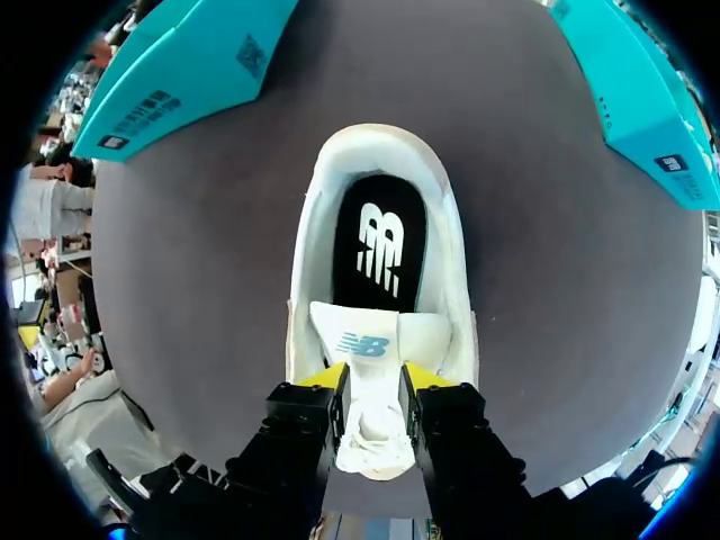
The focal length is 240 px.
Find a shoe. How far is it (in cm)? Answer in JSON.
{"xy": [378, 303], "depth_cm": 15.5}
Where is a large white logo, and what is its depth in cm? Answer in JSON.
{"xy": [380, 230], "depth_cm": 14.7}
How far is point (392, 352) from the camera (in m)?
0.107
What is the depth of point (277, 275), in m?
0.205
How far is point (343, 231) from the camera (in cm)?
14.8
